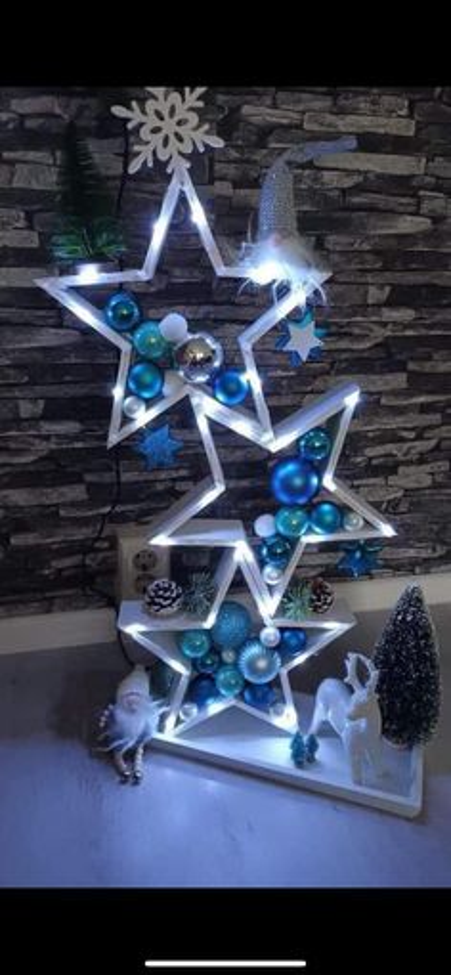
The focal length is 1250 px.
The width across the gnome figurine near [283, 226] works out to 11 centimeters.
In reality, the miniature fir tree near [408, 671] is 8 centimeters wide.
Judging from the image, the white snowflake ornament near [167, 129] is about 15 centimeters long.
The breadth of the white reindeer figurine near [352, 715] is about 10 centimeters.
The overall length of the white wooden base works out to 39 centimeters.
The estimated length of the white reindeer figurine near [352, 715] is 18 centimeters.
